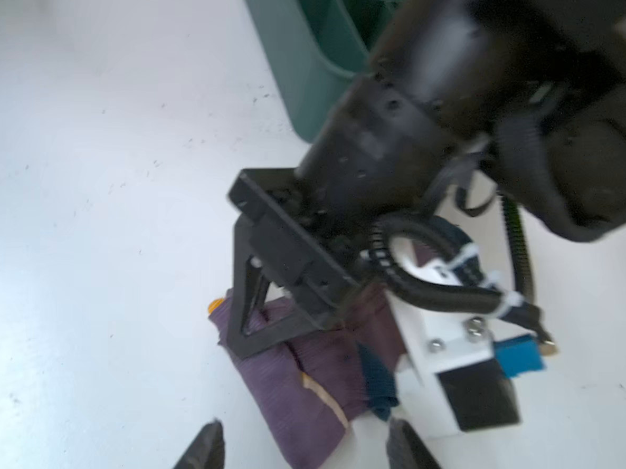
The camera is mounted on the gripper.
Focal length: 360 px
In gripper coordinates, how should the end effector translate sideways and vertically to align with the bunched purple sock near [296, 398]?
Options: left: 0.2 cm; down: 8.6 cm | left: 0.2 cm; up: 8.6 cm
left: 0.2 cm; down: 8.6 cm
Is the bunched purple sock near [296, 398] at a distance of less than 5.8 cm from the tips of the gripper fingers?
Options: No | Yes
No
